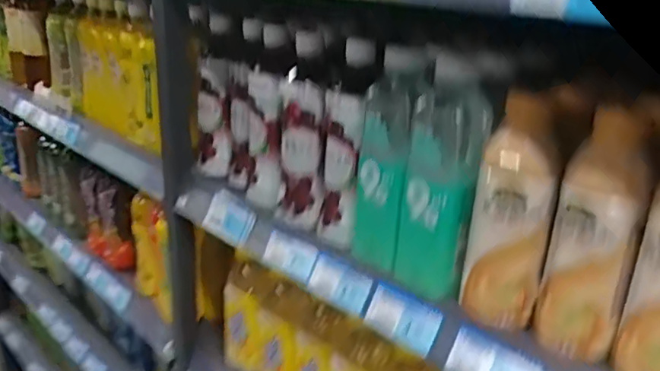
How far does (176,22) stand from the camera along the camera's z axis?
0.82 meters

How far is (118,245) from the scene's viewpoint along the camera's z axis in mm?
1126

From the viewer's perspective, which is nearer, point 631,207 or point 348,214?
point 631,207

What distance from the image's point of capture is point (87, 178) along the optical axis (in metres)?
1.14

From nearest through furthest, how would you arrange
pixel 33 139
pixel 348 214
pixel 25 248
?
pixel 348 214 < pixel 33 139 < pixel 25 248

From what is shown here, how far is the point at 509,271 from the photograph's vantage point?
50.0cm

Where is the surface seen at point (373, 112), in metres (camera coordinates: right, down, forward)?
(0.043, -0.071, 0.578)

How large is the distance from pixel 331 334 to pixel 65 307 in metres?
1.05

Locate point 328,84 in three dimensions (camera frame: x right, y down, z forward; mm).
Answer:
(-1, -107, 629)

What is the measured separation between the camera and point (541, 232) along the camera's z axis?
48.8 cm

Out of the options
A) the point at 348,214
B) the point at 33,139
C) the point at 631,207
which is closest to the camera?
the point at 631,207

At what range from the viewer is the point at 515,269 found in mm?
497

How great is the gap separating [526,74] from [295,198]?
0.28 meters

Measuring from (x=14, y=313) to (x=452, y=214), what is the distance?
5.865 ft

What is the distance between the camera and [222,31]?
0.78m

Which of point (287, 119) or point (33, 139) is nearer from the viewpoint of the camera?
point (287, 119)

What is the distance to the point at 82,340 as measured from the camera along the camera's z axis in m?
1.36

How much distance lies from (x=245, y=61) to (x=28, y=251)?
1247mm

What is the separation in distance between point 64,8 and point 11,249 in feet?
3.08

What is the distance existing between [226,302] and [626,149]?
1.942ft

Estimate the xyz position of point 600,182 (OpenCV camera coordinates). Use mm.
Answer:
(199, -2, 438)

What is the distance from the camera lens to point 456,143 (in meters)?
0.52
